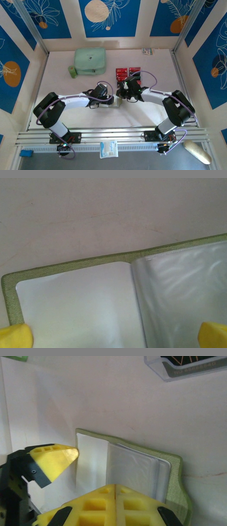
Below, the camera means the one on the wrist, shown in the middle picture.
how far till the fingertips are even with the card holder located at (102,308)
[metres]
0.016 metres

